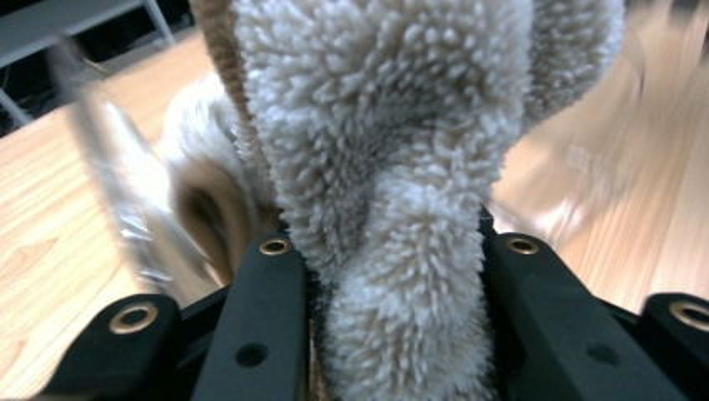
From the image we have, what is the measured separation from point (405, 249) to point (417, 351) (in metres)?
0.02

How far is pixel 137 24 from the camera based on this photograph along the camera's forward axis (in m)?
1.98

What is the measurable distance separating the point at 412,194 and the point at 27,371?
0.25 meters

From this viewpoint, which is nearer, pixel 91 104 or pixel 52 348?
pixel 52 348

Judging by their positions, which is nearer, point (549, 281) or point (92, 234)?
point (549, 281)

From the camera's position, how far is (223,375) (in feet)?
0.16

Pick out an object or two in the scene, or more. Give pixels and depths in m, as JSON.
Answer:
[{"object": "cloth", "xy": [393, 151], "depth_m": 0.064}]

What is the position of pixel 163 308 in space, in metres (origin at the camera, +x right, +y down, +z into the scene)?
(-0.034, 0.019, 0.064)

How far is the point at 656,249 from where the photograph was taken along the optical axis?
20.5 cm

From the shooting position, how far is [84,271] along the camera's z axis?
9.40 inches

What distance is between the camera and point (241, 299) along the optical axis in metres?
0.06

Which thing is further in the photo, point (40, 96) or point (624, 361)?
point (40, 96)

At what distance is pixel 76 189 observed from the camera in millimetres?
294

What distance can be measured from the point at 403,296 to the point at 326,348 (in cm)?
1.9

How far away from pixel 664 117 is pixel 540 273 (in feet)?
0.97

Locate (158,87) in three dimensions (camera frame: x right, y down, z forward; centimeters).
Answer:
(-21.3, -12.3, 39.0)

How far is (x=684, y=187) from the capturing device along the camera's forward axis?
230mm

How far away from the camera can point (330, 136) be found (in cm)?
6.0
